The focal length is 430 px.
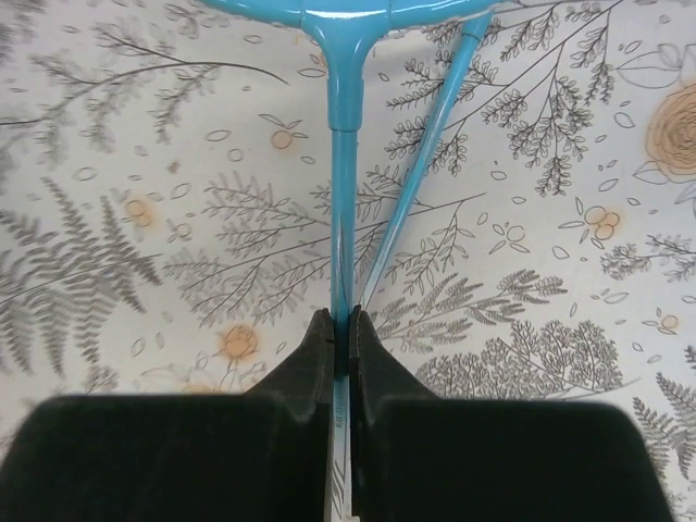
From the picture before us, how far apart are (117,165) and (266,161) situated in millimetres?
69

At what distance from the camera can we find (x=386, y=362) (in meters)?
0.098

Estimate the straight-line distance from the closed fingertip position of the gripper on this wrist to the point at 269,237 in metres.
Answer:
0.074

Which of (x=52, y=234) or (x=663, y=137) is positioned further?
(x=52, y=234)

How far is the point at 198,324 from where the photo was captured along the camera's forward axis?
0.221m

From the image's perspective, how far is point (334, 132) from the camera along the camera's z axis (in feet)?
0.361

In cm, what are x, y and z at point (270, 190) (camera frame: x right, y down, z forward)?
(-3.6, -3.5, 19.7)

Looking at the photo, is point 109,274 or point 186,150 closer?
point 186,150

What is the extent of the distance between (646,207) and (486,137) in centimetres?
8.2

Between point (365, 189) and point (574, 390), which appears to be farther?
point (574, 390)

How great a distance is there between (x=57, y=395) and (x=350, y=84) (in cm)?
24.7

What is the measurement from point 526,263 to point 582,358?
63 millimetres

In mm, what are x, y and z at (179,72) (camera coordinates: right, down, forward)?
(-72, -83, 181)

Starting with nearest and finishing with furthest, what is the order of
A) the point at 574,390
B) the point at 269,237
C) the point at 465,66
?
1. the point at 465,66
2. the point at 269,237
3. the point at 574,390

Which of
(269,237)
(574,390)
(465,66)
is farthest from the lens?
(574,390)

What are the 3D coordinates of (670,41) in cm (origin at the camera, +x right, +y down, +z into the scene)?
(13.1, -9.1, 17.2)

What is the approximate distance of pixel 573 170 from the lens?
190 mm

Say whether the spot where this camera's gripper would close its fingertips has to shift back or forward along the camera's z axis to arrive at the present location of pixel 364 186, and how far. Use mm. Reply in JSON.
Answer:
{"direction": "forward", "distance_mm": 46}

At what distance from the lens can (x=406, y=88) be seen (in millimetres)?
181

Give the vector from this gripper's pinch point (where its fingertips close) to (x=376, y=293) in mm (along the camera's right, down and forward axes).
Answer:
(15, -6, 63)

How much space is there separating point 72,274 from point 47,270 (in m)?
0.013

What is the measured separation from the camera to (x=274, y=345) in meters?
0.224

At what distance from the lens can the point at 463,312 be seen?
8.45 inches

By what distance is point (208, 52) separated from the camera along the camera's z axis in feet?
0.586

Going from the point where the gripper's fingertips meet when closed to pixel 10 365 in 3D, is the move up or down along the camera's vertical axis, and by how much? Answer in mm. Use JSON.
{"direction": "down", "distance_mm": 36}

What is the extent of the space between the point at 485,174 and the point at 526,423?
6.86 inches

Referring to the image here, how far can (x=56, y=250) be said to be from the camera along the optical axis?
0.690 ft
